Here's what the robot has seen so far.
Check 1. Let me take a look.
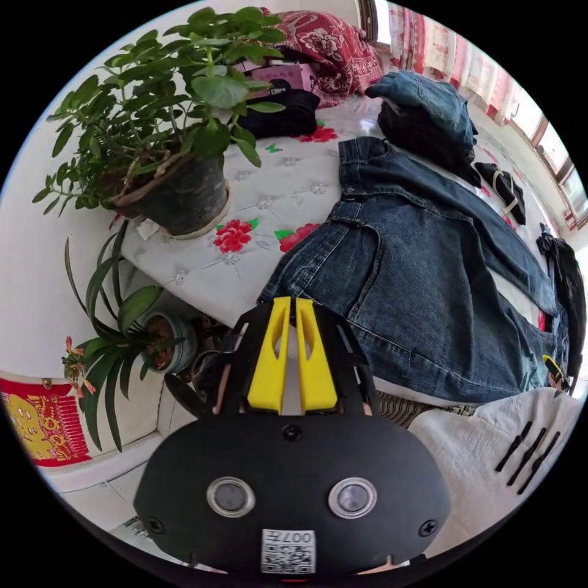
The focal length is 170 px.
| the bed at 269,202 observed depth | 34 centimetres |
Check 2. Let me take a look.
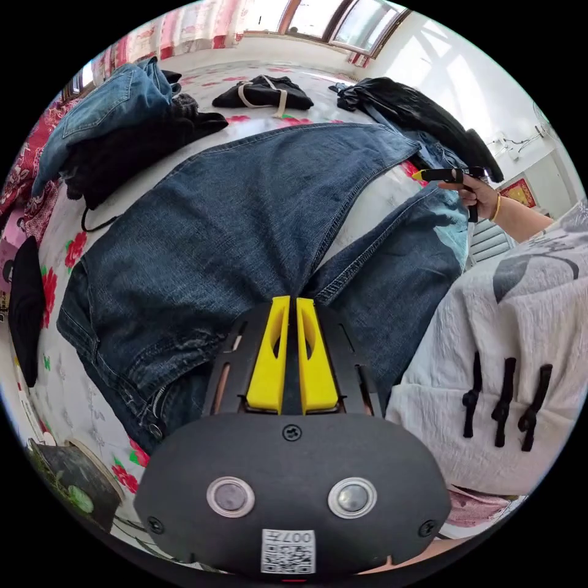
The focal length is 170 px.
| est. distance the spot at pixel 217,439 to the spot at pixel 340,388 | 5 centimetres |
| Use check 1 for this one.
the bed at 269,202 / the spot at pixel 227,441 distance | 39 centimetres |
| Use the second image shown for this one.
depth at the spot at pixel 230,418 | 5 centimetres |
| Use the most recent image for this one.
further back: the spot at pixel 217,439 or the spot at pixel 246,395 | the spot at pixel 246,395 |
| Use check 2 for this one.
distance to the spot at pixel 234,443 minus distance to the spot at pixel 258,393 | -2 centimetres |
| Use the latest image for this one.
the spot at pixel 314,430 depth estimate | 5 centimetres |
